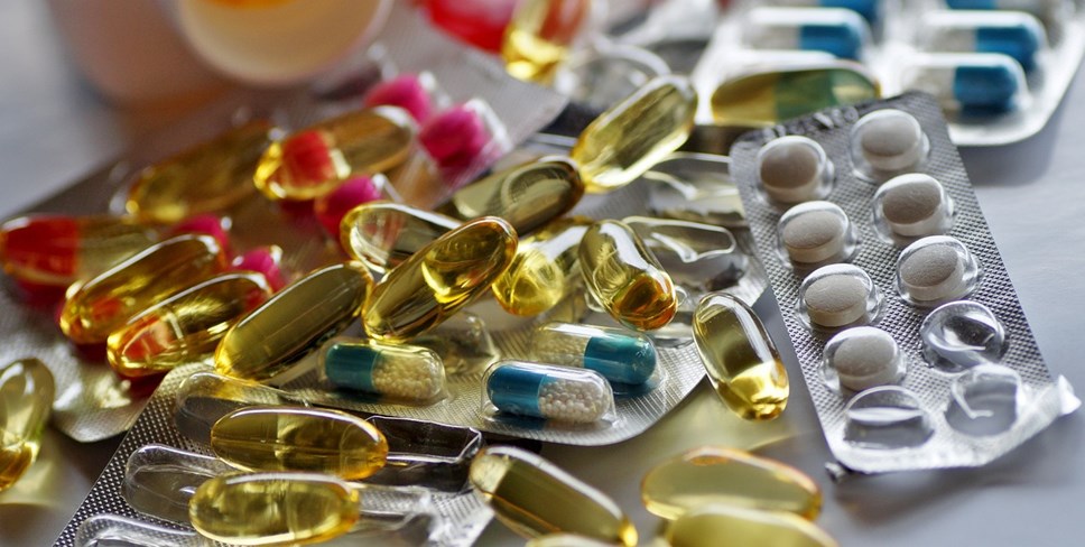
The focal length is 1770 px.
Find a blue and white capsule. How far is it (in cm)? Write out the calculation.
Location: (807, 30)
Endpoints: (743, 26), (869, 35)
Size in pixels = √((869 - 743)² + (35 - 26)²) = 126 px
True size ≈ 2.3 cm
Distance from the camera = focal length · true size / size in pixels = 1770 · 2.3 / 126 = 32.3 cm
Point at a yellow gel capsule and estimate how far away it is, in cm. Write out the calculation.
Location: (298, 442)
Endpoints: (211, 433), (386, 448)
Size in pixels = √((386 - 211)² + (448 - 433)²) = 176 px
True size ≈ 2.4 cm
Distance from the camera = focal length · true size / size in pixels = 1770 · 2.4 / 176 = 24.1 cm
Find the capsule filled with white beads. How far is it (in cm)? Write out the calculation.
Location: (548, 392)
Endpoints: (483, 382), (613, 401)
Size in pixels = √((613 - 483)² + (401 - 382)²) = 131 px
True size ≈ 1.9 cm
Distance from the camera = focal length · true size / size in pixels = 1770 · 1.9 / 131 = 25.7 cm
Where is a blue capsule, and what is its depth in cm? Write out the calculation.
Location: (597, 351)
Endpoints: (534, 337), (655, 362)
Size in pixels = √((655 - 534)² + (362 - 337)²) = 124 px
True size ≈ 1.8 cm
Distance from the camera = focal length · true size / size in pixels = 1770 · 1.8 / 124 = 25.7 cm
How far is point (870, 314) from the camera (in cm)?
25.3
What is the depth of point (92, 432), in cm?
26.7
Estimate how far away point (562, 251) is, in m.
0.27
